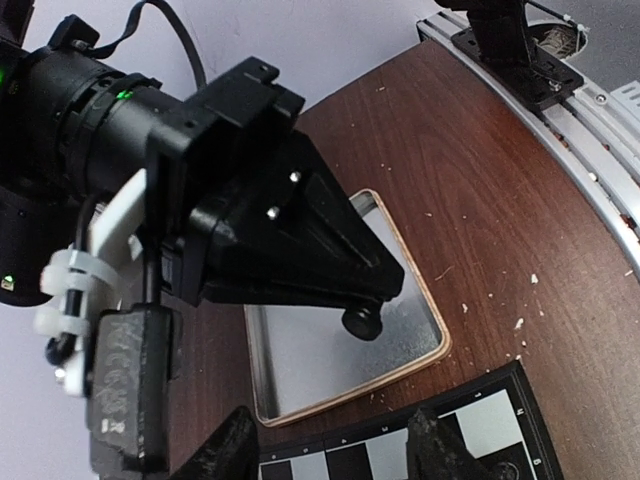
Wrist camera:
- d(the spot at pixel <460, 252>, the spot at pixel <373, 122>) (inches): 8.4
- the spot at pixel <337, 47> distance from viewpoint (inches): 18.9
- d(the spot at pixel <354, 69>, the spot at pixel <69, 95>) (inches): 19.7
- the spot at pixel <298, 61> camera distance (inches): 19.3
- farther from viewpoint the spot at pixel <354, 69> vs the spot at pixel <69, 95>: spot at pixel <354, 69>
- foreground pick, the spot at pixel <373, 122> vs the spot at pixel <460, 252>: spot at pixel <460, 252>
